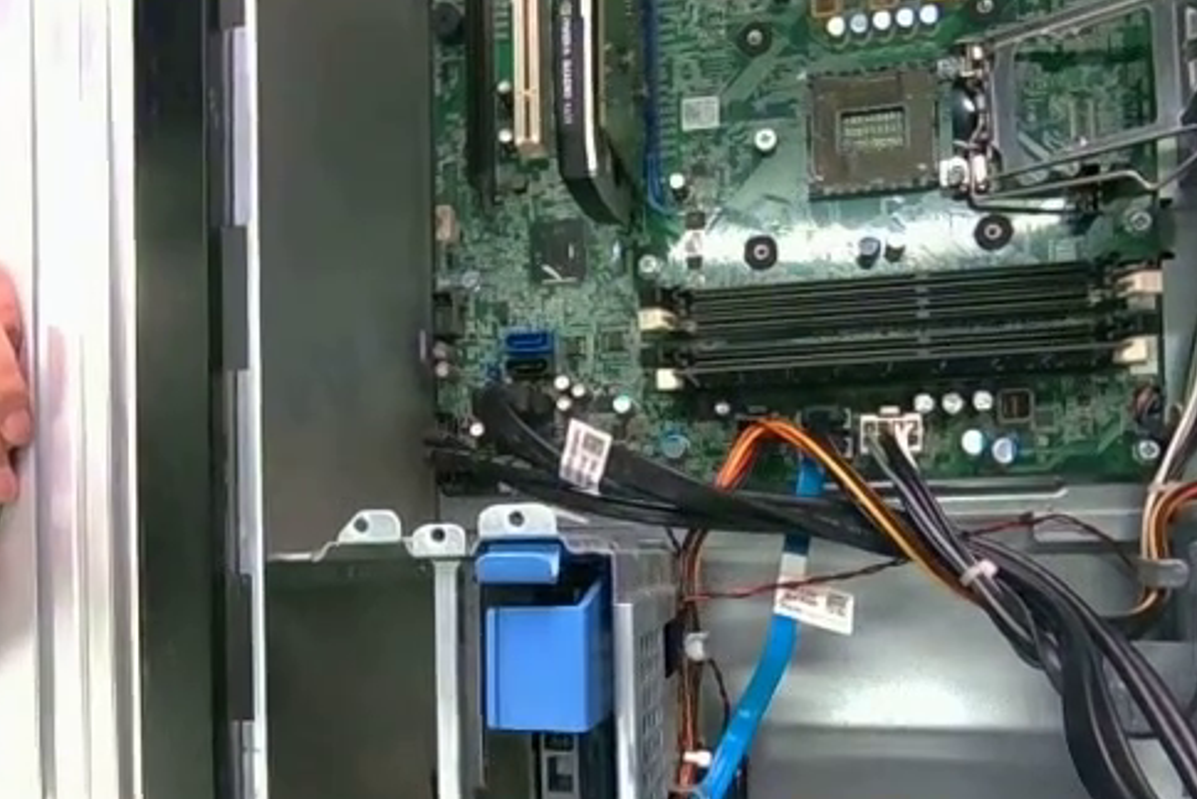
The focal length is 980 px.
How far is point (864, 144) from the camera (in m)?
0.332
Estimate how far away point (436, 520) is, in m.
0.366
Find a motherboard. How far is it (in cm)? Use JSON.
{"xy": [809, 171], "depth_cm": 33.5}
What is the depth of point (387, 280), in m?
0.318
